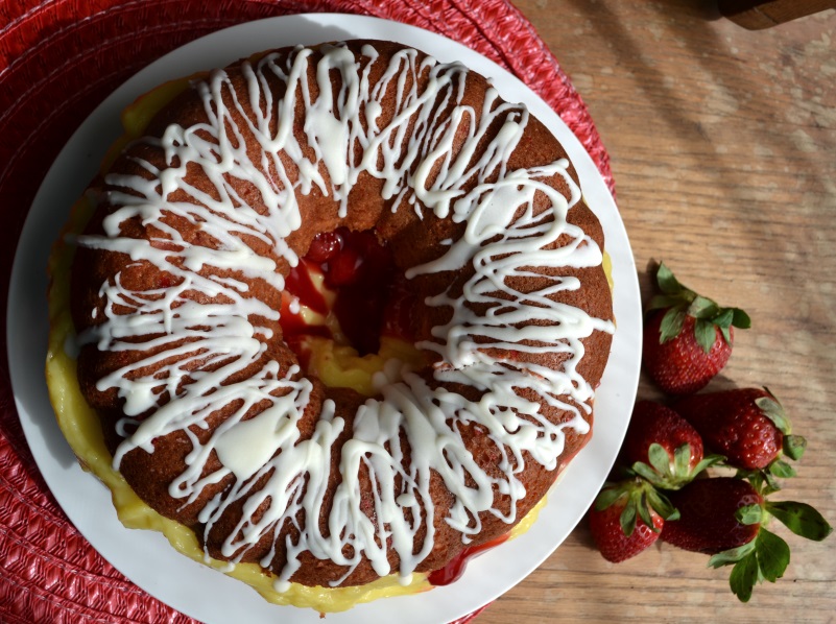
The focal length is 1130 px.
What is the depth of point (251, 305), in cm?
47.1
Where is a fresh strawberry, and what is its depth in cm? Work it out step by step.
Position in the image: (739, 529)
Edges: (672, 502), (820, 540)
Apparent span = sqrt((820 - 672)^2 + (540 - 502)^2) = 153 px
Actual span ≈ 7.5 cm
Distance from the camera = focal length * actual span / apparent span = 1130 * 7.5 / 153 = 55.4 cm
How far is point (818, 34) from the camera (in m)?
0.631
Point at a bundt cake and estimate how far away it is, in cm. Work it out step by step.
Position in the image: (229, 300)
Edges: (316, 49), (366, 579)
Apparent span = sqrt((366 - 316)^2 + (579 - 49)^2) = 532 px
Actual span ≈ 22.1 cm
Distance from the camera = focal length * actual span / apparent span = 1130 * 22.1 / 532 = 46.9 cm
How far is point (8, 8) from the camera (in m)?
0.523
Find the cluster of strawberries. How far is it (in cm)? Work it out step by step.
Position in the image: (683, 461)
Edges: (661, 264), (742, 599)
Apparent span = sqrt((742 - 661)^2 + (599 - 264)^2) = 345 px
Actual span ≈ 17.0 cm
Distance from the camera = focal length * actual span / apparent span = 1130 * 17.0 / 345 = 55.7 cm
